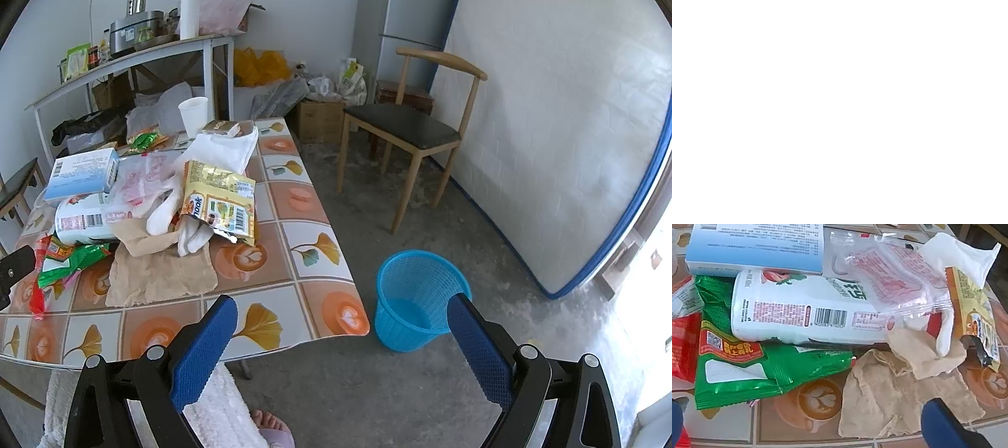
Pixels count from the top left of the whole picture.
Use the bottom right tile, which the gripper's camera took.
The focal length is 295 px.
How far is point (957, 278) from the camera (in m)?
0.270
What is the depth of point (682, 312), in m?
0.293
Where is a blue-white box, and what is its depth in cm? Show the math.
Pixel: (758, 239)
Edges: (690, 238), (824, 243)
Apparent size = sqrt((824 - 690)^2 + (243 - 238)^2) = 134 px
Actual size: about 13.1 cm
Depth = focal length * actual size / apparent size = 295 * 13.1 / 134 = 28.8 cm
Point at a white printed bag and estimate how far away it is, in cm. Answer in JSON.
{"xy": [803, 311], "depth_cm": 24.3}
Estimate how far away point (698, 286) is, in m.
0.282
